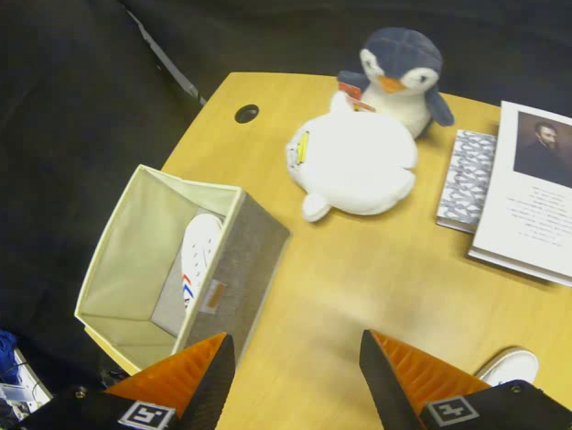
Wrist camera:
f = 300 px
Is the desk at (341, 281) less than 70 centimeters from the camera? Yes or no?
yes
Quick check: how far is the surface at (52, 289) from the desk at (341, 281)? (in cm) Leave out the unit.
97.2
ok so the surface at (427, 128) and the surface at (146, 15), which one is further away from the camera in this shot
surface at (146, 15)
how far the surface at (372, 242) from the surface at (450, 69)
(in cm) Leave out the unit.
40.1
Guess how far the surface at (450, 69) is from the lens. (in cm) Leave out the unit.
43.4
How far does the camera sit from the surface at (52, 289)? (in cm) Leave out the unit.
77.0
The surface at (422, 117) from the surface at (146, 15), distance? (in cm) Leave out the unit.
84.2
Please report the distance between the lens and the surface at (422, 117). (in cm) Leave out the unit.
37.7
